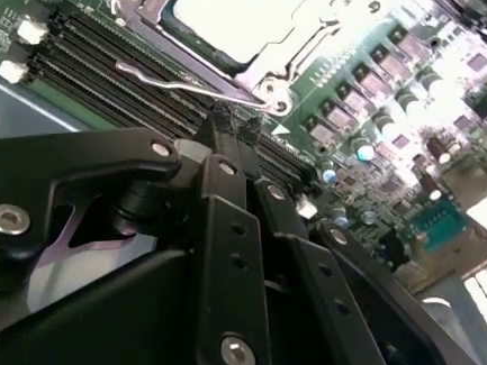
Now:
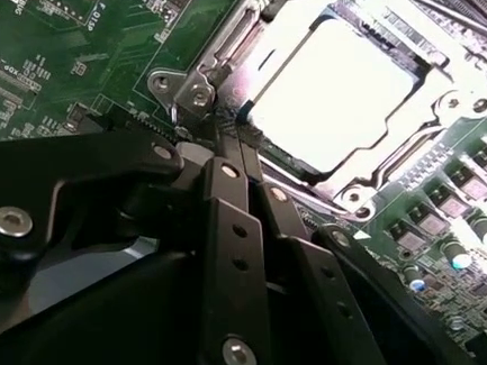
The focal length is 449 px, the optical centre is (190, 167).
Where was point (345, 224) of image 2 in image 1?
[267, 118]
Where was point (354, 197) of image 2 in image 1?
[269, 88]
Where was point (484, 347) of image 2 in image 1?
[392, 240]
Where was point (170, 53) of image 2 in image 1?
out of view
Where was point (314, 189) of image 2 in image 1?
[235, 81]
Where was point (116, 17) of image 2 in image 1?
out of view
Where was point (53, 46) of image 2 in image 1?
out of view
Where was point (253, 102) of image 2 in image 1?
out of view
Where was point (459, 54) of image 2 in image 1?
out of view
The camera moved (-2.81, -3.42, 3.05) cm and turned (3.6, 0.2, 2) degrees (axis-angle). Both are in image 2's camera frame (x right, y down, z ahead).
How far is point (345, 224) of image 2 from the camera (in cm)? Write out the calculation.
Match in image 1: (267, 118)
Lens distortion: small
Without the rotation = (267, 118) rotated by (-3.6, -0.2, -2) degrees = (264, 144)
Parallax in x = 264 - 345 = -81 px
Pixels from centre = 264 - 190 = 74 px
Depth = (focal length × move right - pixels from centre × move ahead) / parallax = (449 × (-2.81) - 74 × 3.05) / (-81) = (-1261.69 - 225.7) / (-81) = -1487.39 / (-81) = 18.4 cm
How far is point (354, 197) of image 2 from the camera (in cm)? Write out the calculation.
Match in image 1: (269, 88)
Lens distortion: small
Without the rotation = (269, 88) rotated by (-3.6, -0.2, -2) degrees = (264, 114)
Parallax in x = 264 - 354 = -90 px
Pixels from centre = 264 - 190 = 74 px
Depth = (focal length × move right - pixels from centre × move ahead) / parallax = (449 × (-2.81) - 74 × 3.05) / (-90) = (-1261.69 - 225.7) / (-90) = -1487.39 / (-90) = 16.5 cm
